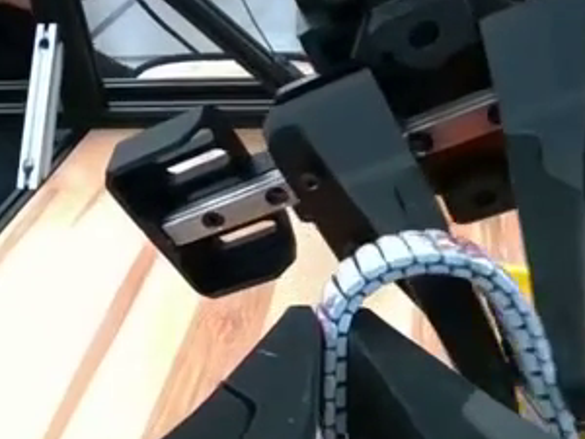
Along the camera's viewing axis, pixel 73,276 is 440 mm out.
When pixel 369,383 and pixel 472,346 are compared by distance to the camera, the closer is pixel 369,383.
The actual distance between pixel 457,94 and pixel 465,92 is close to 2 mm.
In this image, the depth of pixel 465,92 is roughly 157 mm.
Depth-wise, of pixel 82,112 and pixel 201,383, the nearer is pixel 201,383.
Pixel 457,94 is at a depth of 158 mm.
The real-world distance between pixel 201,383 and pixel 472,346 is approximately 263 mm.
